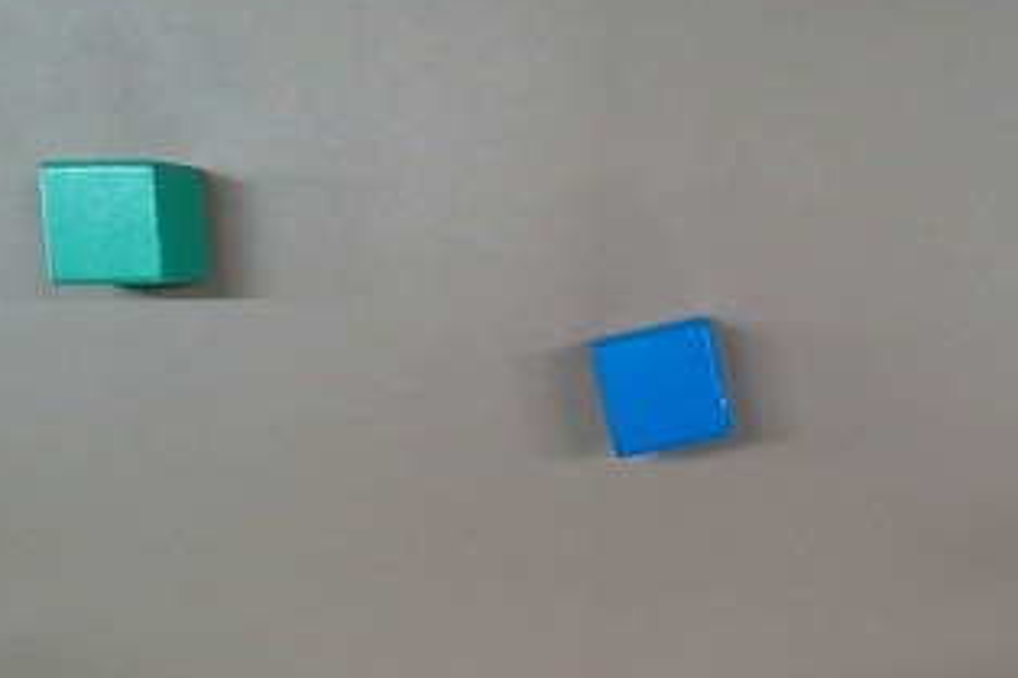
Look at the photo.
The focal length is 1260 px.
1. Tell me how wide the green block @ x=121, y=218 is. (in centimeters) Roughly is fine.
6cm
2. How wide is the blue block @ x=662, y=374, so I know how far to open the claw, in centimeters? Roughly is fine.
5cm
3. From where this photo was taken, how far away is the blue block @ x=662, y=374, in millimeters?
516mm
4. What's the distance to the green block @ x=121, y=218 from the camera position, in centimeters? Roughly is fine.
51cm
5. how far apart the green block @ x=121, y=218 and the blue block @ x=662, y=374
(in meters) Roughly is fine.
0.23m
